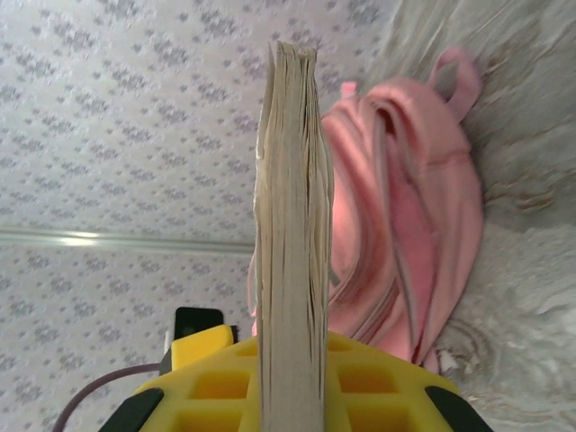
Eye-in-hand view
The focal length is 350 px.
Tell me the depth offset from the point at x=490, y=244 to the point at x=38, y=365. In centimeters, please. No need to be exact. Around 45 cm, I think.
Who's closer to the camera, the point at x=24, y=104 or the point at x=370, y=382? The point at x=370, y=382 sits closer.
Which one's further back, the point at x=218, y=262 or the point at x=351, y=31? I think the point at x=218, y=262.
Guess how far the point at x=195, y=247 is from the lens. In centimeters, please. No need to be exact. Somewhere near 96 cm.
Compute the norm of the vector from the point at x=351, y=31 to the point at x=24, y=104. In centimeters, please. No need to be exact. ~54 cm
